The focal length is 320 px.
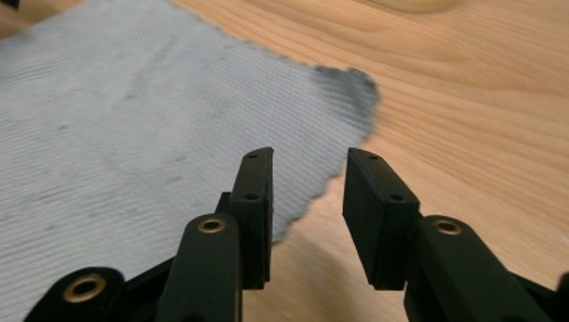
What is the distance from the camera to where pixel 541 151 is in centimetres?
14.7

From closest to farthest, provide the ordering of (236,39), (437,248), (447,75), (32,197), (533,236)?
(437,248) → (533,236) → (32,197) → (447,75) → (236,39)

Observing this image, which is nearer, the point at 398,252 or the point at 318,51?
the point at 398,252

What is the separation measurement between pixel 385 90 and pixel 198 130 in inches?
3.96

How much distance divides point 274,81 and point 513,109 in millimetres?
123

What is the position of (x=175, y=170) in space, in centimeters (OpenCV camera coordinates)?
(-5.1, 0.5, 15.1)

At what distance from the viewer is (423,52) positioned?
19.2cm

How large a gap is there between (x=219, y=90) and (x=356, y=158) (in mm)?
112

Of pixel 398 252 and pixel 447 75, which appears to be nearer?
pixel 398 252

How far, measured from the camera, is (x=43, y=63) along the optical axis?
203 mm

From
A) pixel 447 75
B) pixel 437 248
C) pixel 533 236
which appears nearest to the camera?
pixel 437 248

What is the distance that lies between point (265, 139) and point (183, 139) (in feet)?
0.14

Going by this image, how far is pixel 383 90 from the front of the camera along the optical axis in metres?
0.17

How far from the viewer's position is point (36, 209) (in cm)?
14.2

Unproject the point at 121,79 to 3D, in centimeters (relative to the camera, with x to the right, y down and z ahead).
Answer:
(-9.7, -4.8, 19.1)

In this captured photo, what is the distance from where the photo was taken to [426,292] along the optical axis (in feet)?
0.21

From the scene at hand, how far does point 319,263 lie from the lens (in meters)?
0.12

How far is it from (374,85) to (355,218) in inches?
4.05

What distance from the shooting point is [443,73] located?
0.591 ft

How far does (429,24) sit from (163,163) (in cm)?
18.4

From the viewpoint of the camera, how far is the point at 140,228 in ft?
0.44

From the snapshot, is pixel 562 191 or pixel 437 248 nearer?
pixel 437 248

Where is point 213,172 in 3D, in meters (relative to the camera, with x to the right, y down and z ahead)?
(-0.033, 0.005, 0.149)
